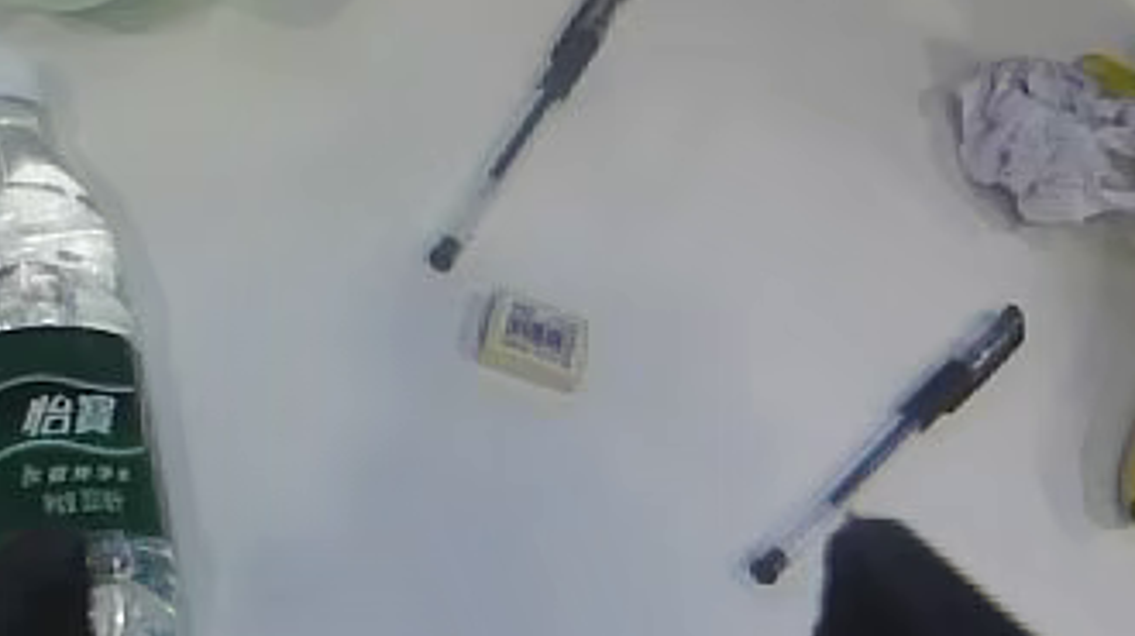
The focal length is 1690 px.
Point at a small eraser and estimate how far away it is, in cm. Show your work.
Location: (534, 342)
Edge pixels: (482, 324), (583, 357)
Span in pixels = √((583 - 482)² + (357 - 324)²) = 106 px
Real span ≈ 3.3 cm
Distance from the camera = focal length · real span / span in pixels = 1690 · 3.3 / 106 = 52.6 cm
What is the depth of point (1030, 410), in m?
0.572
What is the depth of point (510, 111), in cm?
56.8
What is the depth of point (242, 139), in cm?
52.9
